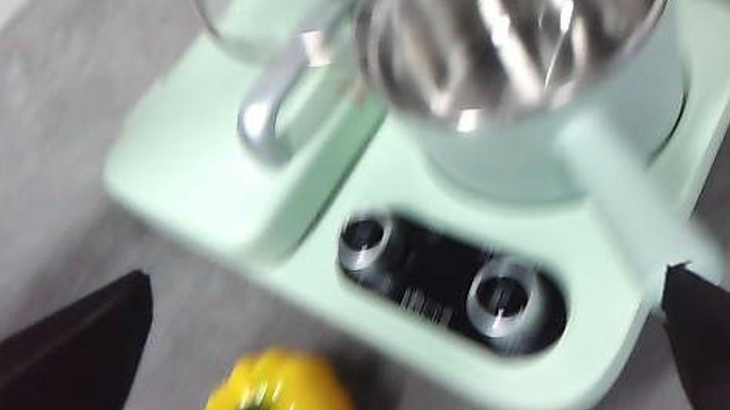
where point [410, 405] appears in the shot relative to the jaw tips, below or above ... below
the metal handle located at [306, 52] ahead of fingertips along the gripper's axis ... 27.9 centimeters
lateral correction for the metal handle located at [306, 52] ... 5.7 centimeters left
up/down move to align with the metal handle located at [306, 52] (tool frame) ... 3.3 centimeters down
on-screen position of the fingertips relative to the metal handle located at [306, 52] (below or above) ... below
